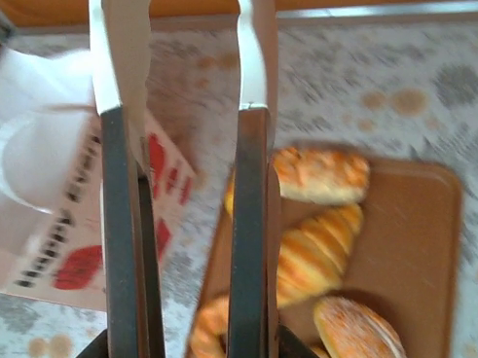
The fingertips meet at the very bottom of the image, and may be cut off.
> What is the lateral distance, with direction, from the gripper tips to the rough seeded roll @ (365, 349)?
From here, 16.7 cm right.
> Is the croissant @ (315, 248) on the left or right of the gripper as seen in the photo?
Should be right.
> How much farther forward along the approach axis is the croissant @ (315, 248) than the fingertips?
Roughly 27.8 cm ahead of the tips.
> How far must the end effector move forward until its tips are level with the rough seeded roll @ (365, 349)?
Approx. 19.0 cm.
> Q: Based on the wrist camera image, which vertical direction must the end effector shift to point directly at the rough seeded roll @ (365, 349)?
Needs to go down.
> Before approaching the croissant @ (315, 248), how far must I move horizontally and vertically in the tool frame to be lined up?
The gripper should go 13.6 cm right and 14.2 cm down.
